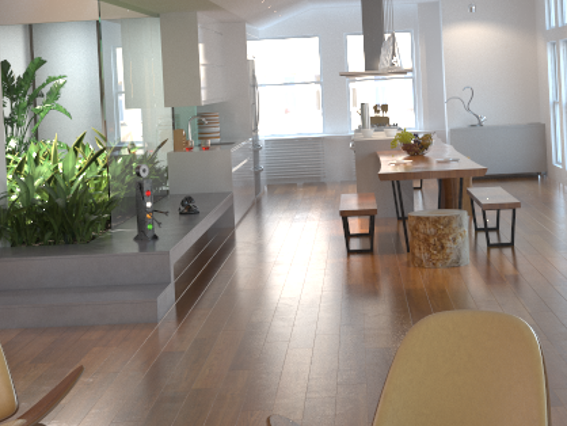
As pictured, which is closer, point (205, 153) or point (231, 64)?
point (205, 153)

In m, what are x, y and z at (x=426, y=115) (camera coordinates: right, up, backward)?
(2.08, 1.41, -17.37)

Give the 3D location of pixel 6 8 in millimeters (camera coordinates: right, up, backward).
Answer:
(-3048, 2241, -13106)

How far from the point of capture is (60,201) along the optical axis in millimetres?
8881

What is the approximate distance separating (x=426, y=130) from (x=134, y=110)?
7215 millimetres

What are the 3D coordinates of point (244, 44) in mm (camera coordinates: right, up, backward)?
(-483, 2108, -14906)

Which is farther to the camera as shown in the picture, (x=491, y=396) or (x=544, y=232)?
(x=544, y=232)

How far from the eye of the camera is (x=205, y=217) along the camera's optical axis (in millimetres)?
10268

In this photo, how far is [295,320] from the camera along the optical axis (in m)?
7.56

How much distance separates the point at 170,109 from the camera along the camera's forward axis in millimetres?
12996

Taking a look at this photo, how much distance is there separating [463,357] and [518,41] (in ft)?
44.4

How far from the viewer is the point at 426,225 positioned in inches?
364

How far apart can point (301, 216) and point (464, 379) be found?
958cm

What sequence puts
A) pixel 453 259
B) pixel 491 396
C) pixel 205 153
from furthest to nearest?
pixel 205 153 > pixel 453 259 > pixel 491 396

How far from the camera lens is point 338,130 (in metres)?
17.5

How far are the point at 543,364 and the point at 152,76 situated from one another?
876 centimetres

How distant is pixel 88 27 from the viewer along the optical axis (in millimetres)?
13163

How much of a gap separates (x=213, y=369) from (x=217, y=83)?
7.98 meters

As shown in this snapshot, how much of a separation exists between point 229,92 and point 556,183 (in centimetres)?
435

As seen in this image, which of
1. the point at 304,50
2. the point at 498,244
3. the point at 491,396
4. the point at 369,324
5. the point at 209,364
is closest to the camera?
the point at 491,396

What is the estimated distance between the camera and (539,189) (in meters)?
14.9

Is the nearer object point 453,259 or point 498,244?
point 453,259

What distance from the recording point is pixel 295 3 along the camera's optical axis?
49.4 feet
